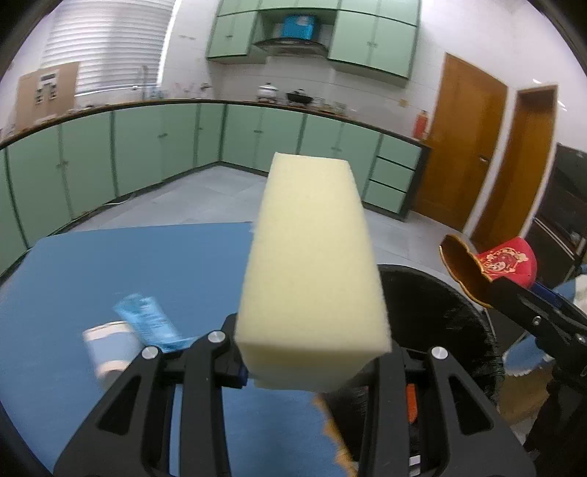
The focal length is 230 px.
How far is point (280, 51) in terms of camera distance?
1.92 m

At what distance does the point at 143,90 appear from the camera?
1427 millimetres

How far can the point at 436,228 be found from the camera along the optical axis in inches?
84.06

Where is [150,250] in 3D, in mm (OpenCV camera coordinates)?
(-251, 17, 330)

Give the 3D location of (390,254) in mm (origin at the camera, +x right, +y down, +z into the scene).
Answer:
(669, 98, 1489)

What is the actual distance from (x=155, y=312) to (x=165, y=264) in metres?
0.10

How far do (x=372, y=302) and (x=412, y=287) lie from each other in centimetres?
39.4

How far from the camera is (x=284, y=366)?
0.06 m

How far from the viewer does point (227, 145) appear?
91.87 inches

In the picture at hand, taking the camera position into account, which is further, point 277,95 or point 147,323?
point 277,95

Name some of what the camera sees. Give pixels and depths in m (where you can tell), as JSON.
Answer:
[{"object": "white cup", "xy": [110, 349]}, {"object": "blue mat", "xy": [128, 264], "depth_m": 0.291}, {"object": "pale yellow foam block", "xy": [312, 264], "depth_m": 0.070}, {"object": "black-bagged trash bin", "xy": [440, 316], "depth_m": 0.372}, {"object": "blue wrapper", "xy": [147, 319], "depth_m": 0.207}]

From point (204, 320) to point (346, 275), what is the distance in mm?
240

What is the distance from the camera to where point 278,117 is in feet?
6.56

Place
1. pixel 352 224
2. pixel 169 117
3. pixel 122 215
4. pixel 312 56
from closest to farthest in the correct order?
pixel 352 224
pixel 122 215
pixel 169 117
pixel 312 56

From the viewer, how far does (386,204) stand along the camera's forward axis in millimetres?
2011

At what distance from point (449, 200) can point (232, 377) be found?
287.2cm

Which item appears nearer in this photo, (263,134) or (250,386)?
(250,386)

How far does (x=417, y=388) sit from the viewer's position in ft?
0.20
